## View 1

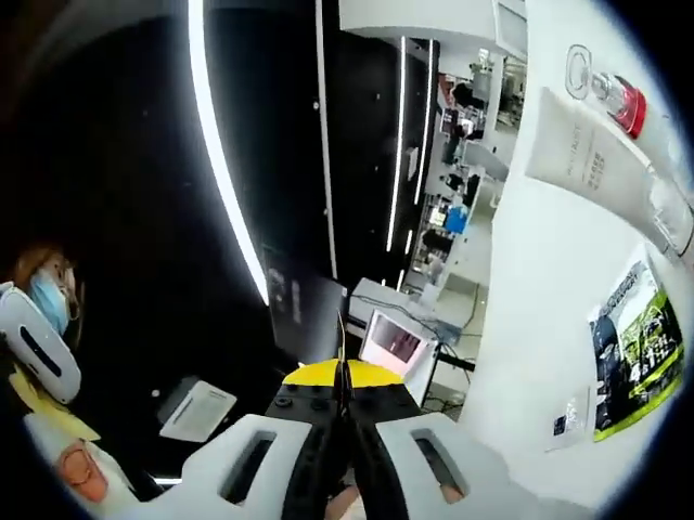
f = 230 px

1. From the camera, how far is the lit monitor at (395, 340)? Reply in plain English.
The camera sees the lit monitor at (395, 340) at a depth of 76 centimeters.
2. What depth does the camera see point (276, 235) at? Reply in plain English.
Along the camera's viewing axis, point (276, 235) is 279 centimeters out.
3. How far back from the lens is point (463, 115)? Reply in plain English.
Point (463, 115) is at a depth of 357 centimeters.
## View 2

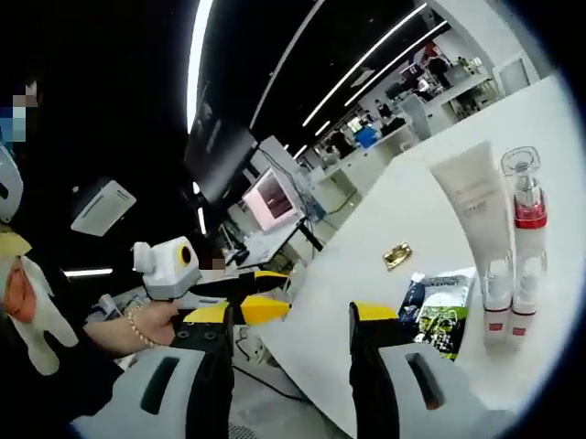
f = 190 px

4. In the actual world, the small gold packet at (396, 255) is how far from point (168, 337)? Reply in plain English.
Measured point to point, the small gold packet at (396, 255) and point (168, 337) are 44 centimeters apart.
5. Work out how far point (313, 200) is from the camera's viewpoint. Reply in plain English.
Seen from the camera, point (313, 200) lies at a depth of 403 centimeters.
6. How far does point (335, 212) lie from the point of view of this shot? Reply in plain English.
Point (335, 212) lies at roughly 384 centimeters from the camera.
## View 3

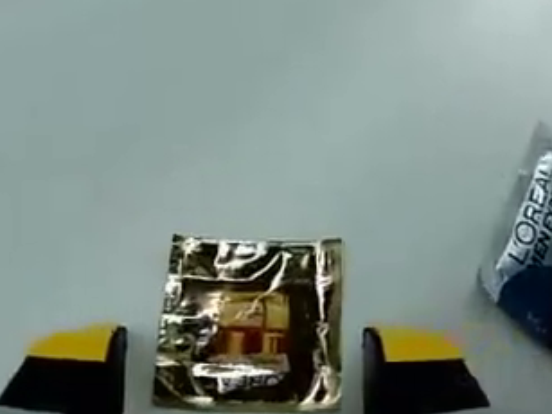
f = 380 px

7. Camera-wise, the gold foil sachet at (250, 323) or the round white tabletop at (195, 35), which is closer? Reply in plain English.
Comparing the gold foil sachet at (250, 323) and the round white tabletop at (195, 35), the smaller distance from the camera belongs to the gold foil sachet.
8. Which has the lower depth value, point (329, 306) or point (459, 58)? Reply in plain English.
Of point (329, 306) and point (459, 58), the one in front from the camera's view is point (329, 306).
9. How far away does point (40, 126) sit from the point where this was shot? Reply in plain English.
The range from the camera to point (40, 126) is 16 centimeters.
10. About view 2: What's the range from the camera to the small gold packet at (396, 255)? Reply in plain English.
From the look of it, the small gold packet at (396, 255) is 36 centimeters from the camera.
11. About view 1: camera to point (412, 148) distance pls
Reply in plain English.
Along the camera's viewing axis, point (412, 148) is 511 centimeters out.
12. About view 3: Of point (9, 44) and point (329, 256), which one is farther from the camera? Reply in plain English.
As for point (329, 256) and point (9, 44), the farther away is point (9, 44).
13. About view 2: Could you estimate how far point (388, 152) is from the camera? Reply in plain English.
From the look of it, point (388, 152) is 237 centimeters from the camera.
